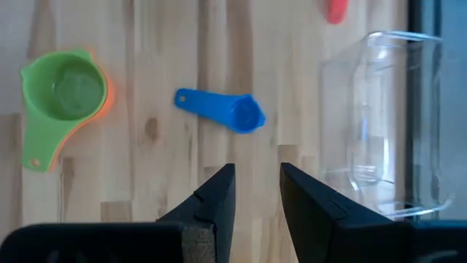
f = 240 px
Cropping slivers off the image's upper edge, which object is lost sooner, the green measuring cup or the green handle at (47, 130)?
the green measuring cup
If this photo were rotated 180 degrees, which would then sit nearer the bottom edge, the green handle or the green measuring cup?
the green measuring cup
Which direction, right or left, do you sweep the green handle to get it closer to the gripper, as the camera sees it?
right
Is the green measuring cup inside a full-height crop that spans from the image's left edge to the gripper?
yes
To approach the green handle from its side facing toward the gripper, should you come in from the left or right, in the camera's view?
right
